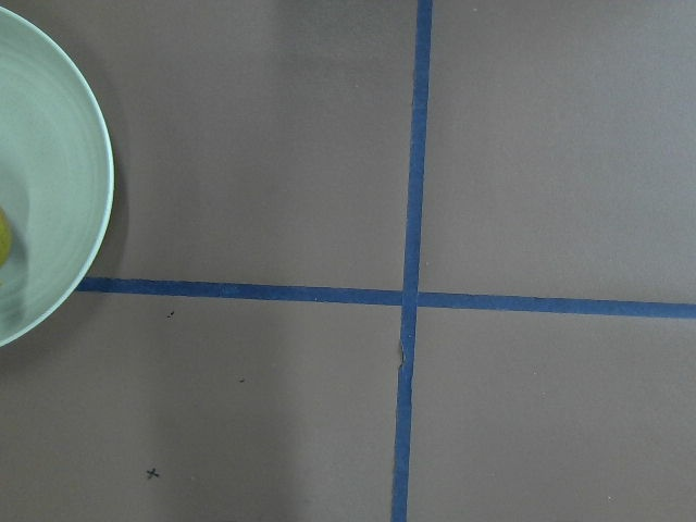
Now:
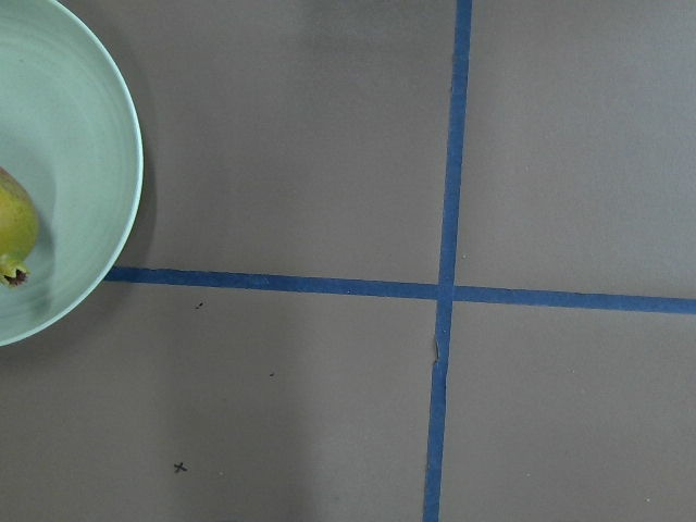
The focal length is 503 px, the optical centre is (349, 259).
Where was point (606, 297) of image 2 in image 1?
[564, 301]
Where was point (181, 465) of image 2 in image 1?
[153, 472]
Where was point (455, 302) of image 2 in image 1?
[419, 308]
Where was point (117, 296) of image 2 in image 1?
[91, 306]
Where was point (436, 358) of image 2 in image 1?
[402, 362]
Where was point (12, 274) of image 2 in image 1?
out of view
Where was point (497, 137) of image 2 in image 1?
[457, 149]
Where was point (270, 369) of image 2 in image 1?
[240, 375]
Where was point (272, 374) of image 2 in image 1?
[242, 380]
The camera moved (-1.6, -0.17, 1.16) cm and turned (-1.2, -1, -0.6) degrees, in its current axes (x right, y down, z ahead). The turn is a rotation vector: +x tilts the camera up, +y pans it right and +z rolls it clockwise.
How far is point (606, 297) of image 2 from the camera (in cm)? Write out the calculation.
Match in image 1: (564, 301)
Lens distortion: small
With the camera's turn undone = (564, 301) rotated by (1.2, 1, 0.6) degrees = (574, 293)
Disparity in x = 574 − 606 = -32 px
Pixels from centre = 574 − 349 = 225 px
Depth = (focal length × move right − pixels from centre × move ahead) / disparity = (503 × (-1.6) − 225 × 1.16) / (-32) = (-804.8 − 261) / (-32) = -1065.8 / (-32) = 33.3 cm
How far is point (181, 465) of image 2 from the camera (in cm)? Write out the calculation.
Match in image 1: (153, 472)
Lens distortion: small
With the camera's turn undone = (153, 472) rotated by (1.2, 1, 0.6) degrees = (163, 456)
Disparity in x = 163 − 181 = -18 px
Pixels from centre = 163 − 349 = -186 px
Depth = (focal length × move right − pixels from centre × move ahead) / disparity = (503 × (-1.6) − (-186) × 1.16) / (-18) = (-804.8 − (-215.76)) / (-18) = -589.04 / (-18) = 32.7 cm
